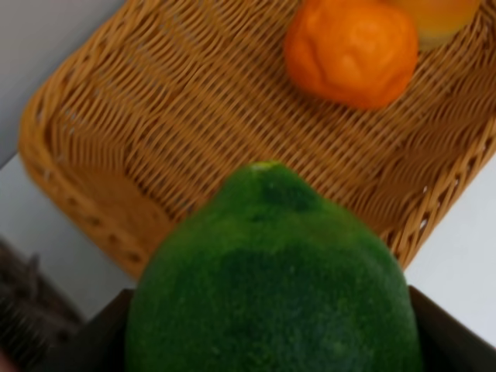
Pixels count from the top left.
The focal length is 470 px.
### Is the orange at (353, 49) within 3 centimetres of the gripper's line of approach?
no

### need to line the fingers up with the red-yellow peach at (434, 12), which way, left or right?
right

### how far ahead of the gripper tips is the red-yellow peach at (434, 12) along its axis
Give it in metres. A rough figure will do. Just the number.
0.16

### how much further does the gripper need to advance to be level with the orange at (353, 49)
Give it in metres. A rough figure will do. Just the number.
0.12

